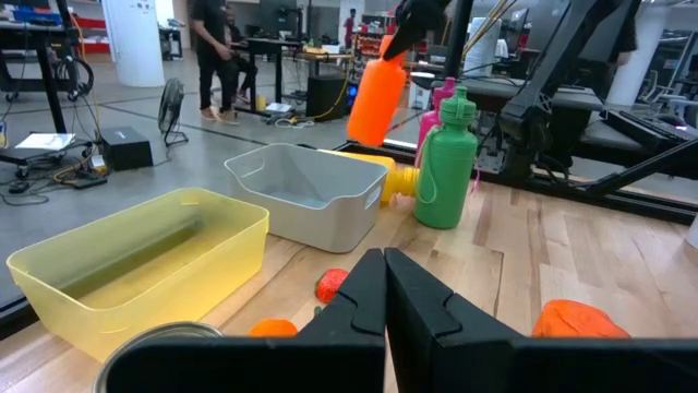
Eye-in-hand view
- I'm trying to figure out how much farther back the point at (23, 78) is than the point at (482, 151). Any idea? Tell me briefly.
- I'd say 2.94 metres.
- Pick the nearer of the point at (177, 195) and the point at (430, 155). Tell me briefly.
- Pretty sure it's the point at (177, 195).
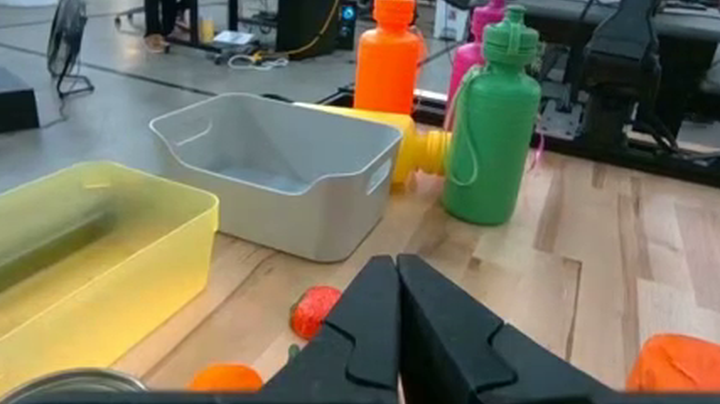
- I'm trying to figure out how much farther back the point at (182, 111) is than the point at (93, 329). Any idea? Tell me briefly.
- I'd say 0.20 metres.
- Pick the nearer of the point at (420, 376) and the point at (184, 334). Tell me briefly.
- Pretty sure it's the point at (420, 376).
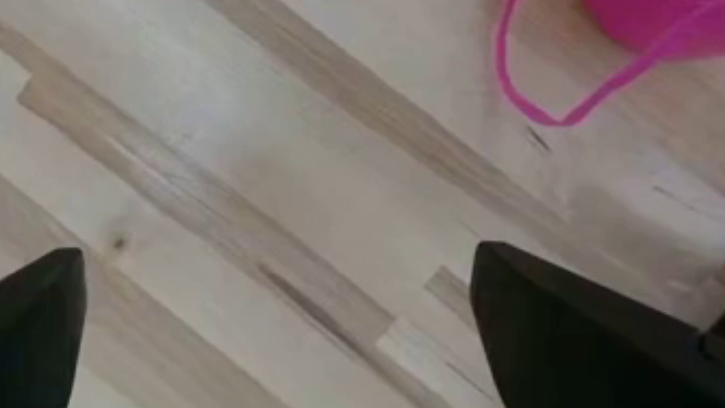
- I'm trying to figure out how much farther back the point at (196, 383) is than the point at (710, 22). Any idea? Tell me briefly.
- I'd say 0.11 metres.
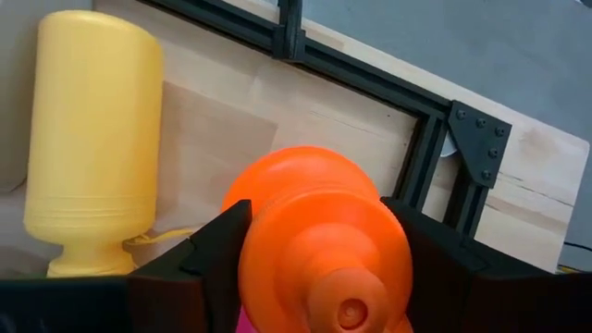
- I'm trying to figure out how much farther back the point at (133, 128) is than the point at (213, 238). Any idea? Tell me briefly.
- I'd say 0.11 metres.
